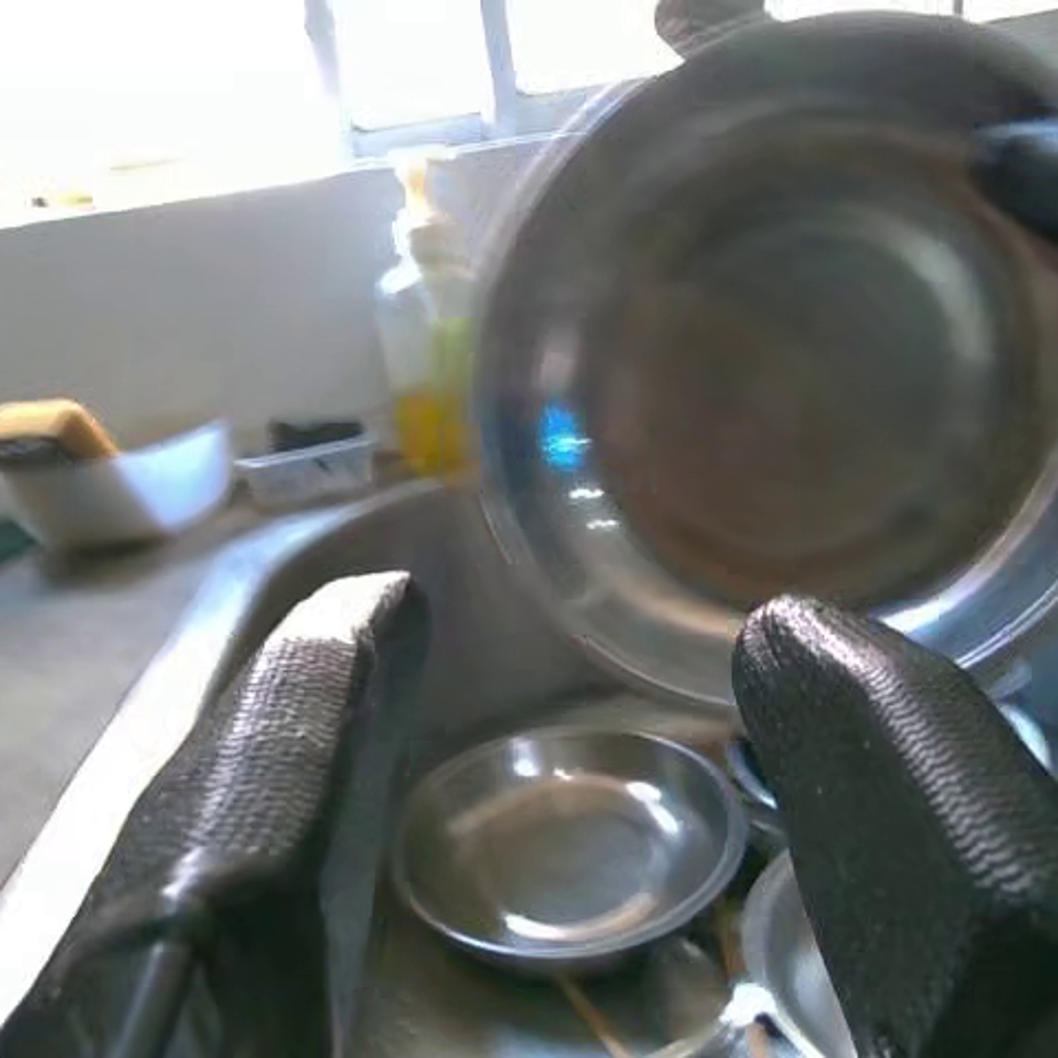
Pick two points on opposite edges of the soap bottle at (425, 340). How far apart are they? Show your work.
True size ~ 19.2 cm
Opposite edges: (425, 155), (425, 474)
Apparent size = 474 - 155 = 319 px
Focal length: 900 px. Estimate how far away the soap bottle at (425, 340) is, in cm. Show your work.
Depth = focal length * true size / apparent size = 900 * 19.2 / 319 = 54.2 cm
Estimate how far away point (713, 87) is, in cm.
21.7
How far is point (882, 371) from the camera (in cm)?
24.1
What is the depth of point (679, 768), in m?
0.532
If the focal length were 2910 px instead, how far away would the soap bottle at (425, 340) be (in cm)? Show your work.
Depth = focal length * true size / apparent size = 2910 * 19.2 / 319 = 175.1 cm
